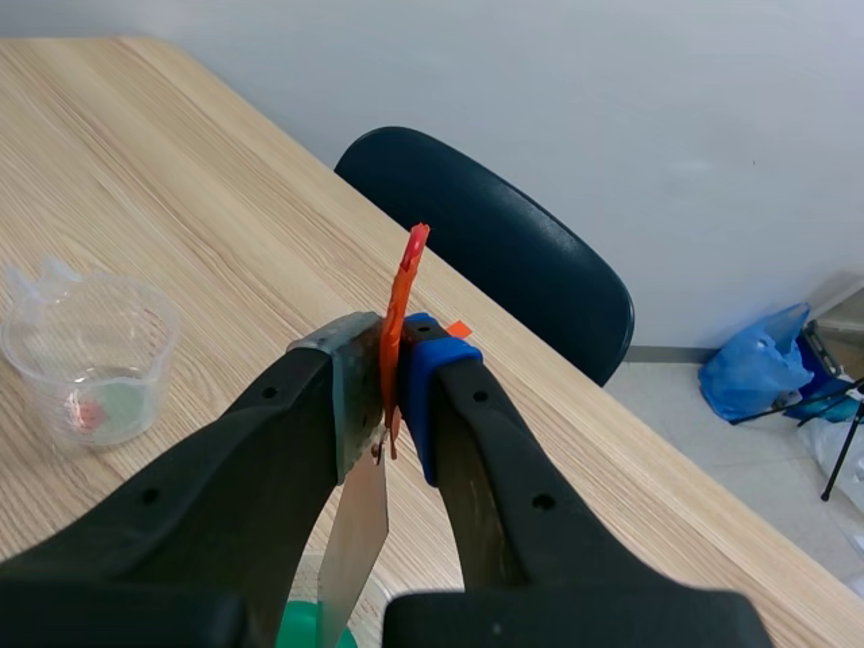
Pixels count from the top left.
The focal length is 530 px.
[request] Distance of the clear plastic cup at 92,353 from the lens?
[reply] about 0.398 meters
